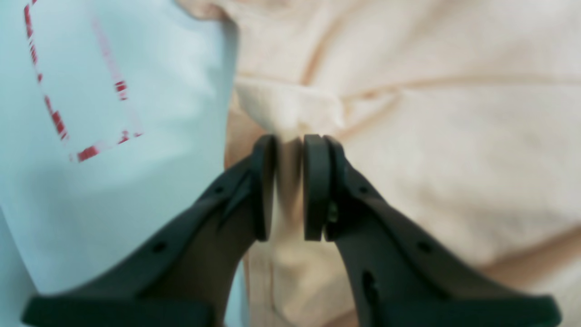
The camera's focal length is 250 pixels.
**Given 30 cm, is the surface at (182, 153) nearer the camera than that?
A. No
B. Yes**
B

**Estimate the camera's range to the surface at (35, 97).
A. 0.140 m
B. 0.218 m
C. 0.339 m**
B

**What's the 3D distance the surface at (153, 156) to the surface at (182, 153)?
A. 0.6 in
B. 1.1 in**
B

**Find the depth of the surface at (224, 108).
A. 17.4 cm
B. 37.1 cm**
A

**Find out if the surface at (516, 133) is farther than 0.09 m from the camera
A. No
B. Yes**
B

